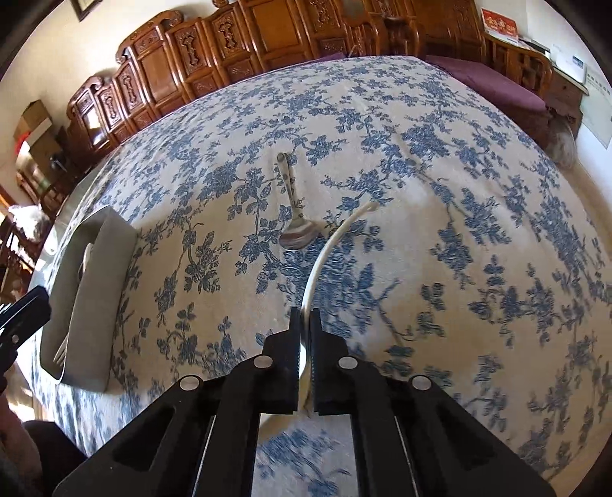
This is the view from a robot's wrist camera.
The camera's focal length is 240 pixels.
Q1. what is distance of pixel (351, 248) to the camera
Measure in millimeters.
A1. 162 mm

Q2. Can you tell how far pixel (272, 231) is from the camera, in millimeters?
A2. 186 mm

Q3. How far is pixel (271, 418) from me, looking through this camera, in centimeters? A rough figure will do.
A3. 12 cm

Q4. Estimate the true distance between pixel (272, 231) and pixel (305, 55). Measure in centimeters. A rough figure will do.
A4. 119 cm

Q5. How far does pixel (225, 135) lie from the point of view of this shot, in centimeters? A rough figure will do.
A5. 31 cm

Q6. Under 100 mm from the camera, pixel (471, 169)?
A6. no

